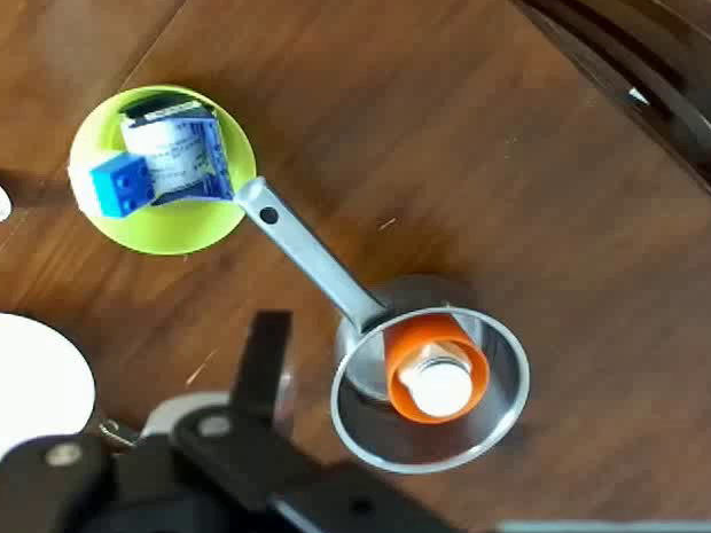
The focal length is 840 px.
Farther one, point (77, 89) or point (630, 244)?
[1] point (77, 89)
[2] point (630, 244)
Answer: 2
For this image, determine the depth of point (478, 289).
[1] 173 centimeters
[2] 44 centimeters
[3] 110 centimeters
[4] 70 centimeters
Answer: 4
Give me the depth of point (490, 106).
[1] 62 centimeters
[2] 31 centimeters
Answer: 1
